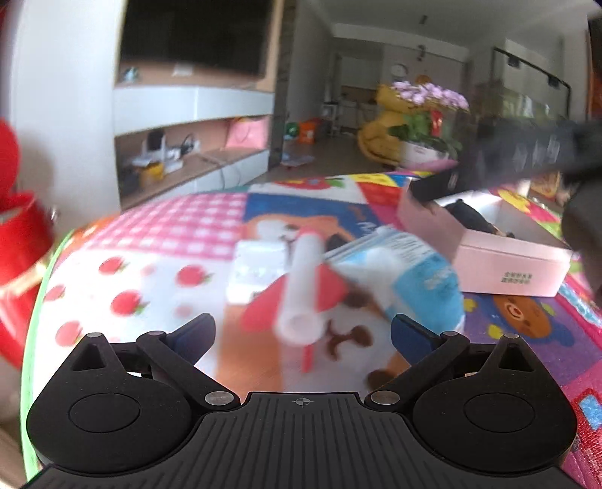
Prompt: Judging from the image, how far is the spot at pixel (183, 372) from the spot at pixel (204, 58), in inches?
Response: 71

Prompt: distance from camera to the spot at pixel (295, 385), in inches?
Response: 6

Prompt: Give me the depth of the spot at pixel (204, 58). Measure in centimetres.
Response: 133

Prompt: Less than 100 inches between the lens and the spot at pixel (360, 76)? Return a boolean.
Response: false

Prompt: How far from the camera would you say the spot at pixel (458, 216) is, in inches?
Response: 11

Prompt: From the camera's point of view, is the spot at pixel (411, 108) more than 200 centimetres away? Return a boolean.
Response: false

